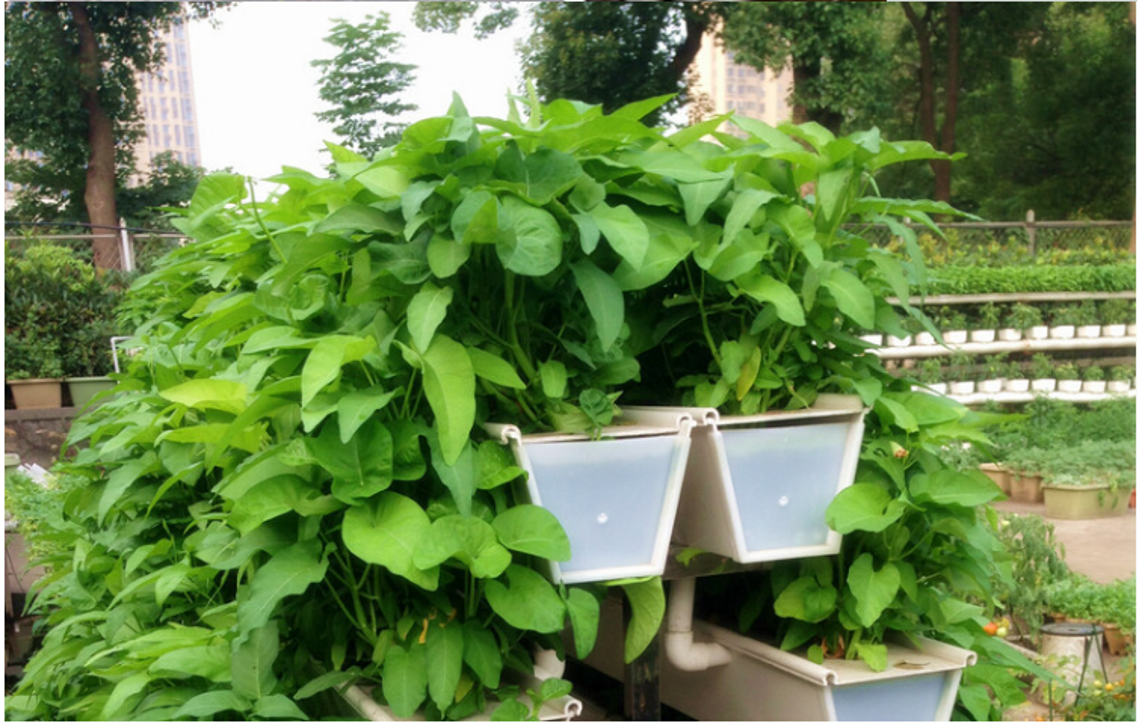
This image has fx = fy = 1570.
[INFO] the surface at x=429, y=233 distance from lens: 196cm
[INFO] range to the hydroponic planter tray located at x=763, y=477: 199cm
[INFO] the plastic drainage pipe located at x=683, y=633 observed depth: 203cm
[INFO] dist the hydroponic planter tray located at x=763, y=477 to the plastic drainage pipe located at x=683, y=633: 23cm
[INFO] the surface at x=488, y=405 depth estimate: 199cm
[INFO] the surface at x=582, y=480 distance to camera: 197cm
[INFO] range to the surface at x=405, y=385: 196cm
[INFO] est. distance the surface at x=429, y=233 to the surface at x=488, y=405: 23cm
